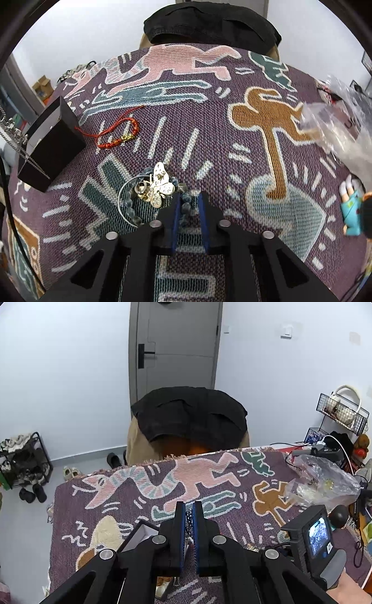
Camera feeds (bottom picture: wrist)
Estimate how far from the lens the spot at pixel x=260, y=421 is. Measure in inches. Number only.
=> 47.8
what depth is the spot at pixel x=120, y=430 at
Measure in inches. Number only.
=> 64.9
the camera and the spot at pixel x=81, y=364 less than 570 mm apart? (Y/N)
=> N
